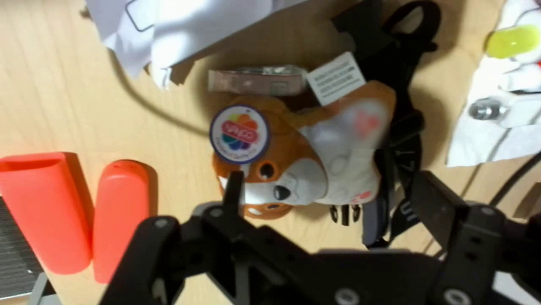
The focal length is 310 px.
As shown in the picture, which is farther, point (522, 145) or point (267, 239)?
point (522, 145)

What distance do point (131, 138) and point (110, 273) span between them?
124mm

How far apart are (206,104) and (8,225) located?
1282 millimetres

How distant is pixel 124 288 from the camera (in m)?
0.081

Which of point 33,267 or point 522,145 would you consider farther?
point 33,267

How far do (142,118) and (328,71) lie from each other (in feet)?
0.434

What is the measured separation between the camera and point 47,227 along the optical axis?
0.225 metres

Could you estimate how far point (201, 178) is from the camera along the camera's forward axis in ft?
0.838

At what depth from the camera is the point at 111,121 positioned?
213 mm

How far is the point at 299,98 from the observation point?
23.0 centimetres

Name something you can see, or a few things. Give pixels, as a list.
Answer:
- small clear pack (258, 80)

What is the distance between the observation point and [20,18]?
17.1cm

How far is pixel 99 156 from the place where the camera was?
0.224 metres

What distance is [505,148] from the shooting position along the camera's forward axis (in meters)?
0.322

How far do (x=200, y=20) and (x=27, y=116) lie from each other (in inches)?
5.05

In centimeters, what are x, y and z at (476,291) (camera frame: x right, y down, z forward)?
(4.6, 3.1, 7.0)

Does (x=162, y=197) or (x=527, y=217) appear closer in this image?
(x=162, y=197)

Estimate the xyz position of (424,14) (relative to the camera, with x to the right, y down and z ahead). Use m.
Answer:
(0.102, -0.094, 0.209)
